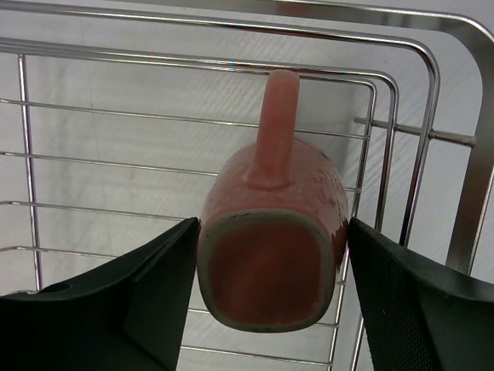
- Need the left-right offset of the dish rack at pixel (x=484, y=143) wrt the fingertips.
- Right: 6.4 cm
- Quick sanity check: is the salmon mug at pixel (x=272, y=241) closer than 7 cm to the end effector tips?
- Yes
